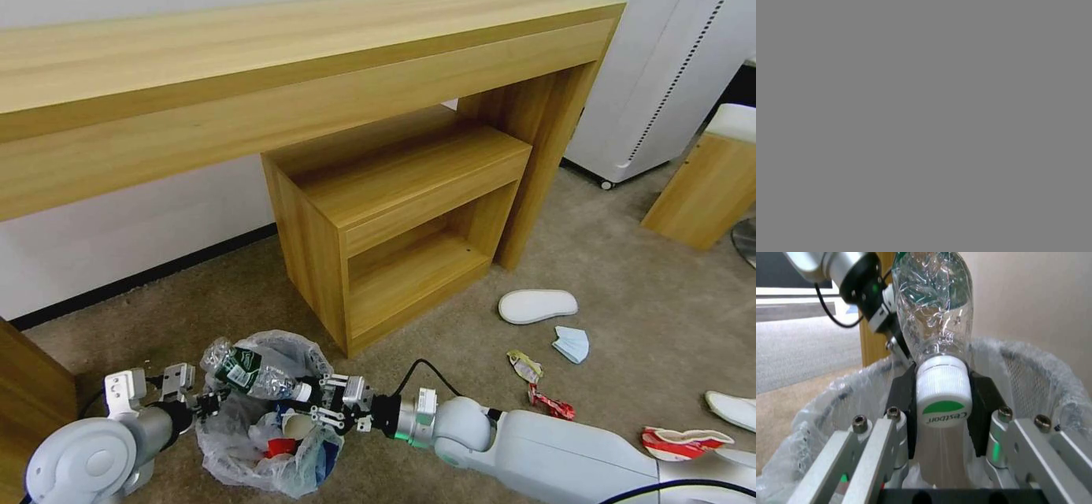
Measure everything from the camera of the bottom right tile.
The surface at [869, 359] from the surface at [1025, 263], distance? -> 692 mm.
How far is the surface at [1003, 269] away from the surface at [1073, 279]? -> 259 mm.
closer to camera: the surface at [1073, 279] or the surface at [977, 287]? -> The surface at [1073, 279].
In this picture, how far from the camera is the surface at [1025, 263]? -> 700 mm.
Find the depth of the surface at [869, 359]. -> 586 mm.
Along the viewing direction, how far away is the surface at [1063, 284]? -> 630 mm.
